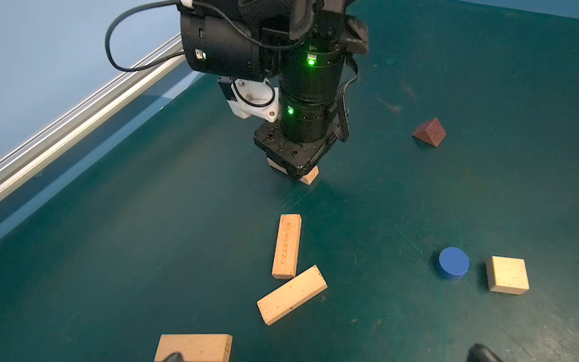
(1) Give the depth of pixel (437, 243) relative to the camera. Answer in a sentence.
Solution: The camera sees pixel (437, 243) at a depth of 300 mm.
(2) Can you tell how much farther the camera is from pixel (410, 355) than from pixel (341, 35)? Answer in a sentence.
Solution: Compared with pixel (341, 35), pixel (410, 355) is farther from the lens by 46 mm.
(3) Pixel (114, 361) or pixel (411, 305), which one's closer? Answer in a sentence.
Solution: Measured from the camera, the closer of pixel (411, 305) and pixel (114, 361) is pixel (411, 305).
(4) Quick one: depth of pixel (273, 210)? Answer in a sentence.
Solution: The depth of pixel (273, 210) is 382 mm.
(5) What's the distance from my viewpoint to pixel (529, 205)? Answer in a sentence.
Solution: The estimated depth of pixel (529, 205) from the camera is 298 mm.
